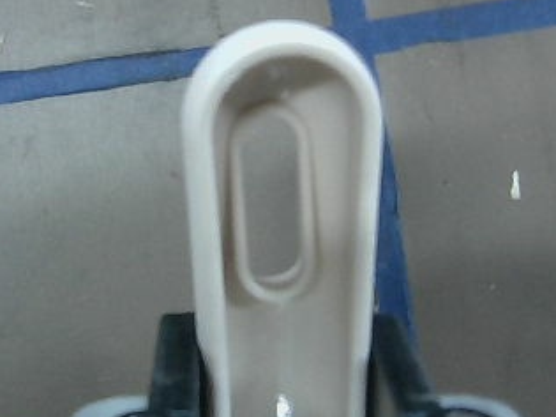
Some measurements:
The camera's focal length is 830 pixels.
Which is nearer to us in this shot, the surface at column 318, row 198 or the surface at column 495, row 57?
the surface at column 318, row 198
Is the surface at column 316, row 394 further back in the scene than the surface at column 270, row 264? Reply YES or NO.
NO
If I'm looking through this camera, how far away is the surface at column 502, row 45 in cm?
approx. 23.7 cm
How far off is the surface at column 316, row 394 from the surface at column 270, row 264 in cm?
approx. 7.6 cm
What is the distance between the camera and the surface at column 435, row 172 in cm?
approx. 24.0 cm
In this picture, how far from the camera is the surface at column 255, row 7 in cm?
approx. 23.7 cm
